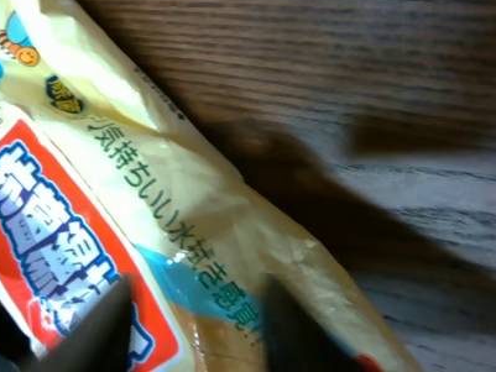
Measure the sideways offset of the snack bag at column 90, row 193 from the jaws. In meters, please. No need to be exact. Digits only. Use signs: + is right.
-0.03
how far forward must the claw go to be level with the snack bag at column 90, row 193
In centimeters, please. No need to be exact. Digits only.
2
